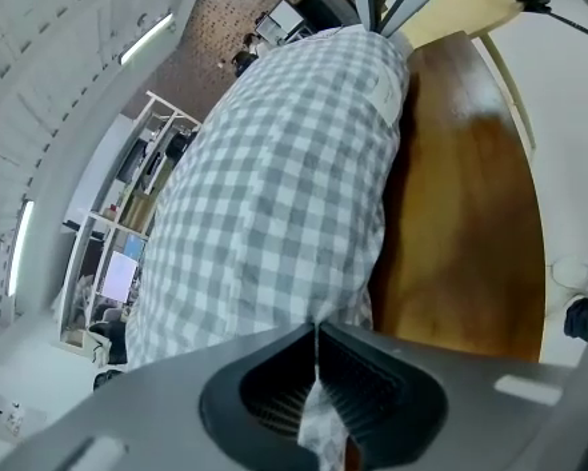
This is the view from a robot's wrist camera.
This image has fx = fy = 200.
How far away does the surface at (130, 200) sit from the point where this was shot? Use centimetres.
approx. 214.8 centimetres

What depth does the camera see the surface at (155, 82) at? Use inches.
approx. 130.0 inches

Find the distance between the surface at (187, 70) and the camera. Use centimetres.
approx. 302.2 centimetres

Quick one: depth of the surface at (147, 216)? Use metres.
approx. 2.263 metres

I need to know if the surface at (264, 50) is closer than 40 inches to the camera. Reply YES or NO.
NO

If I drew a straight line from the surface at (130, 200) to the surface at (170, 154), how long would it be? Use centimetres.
approx. 101.7 centimetres

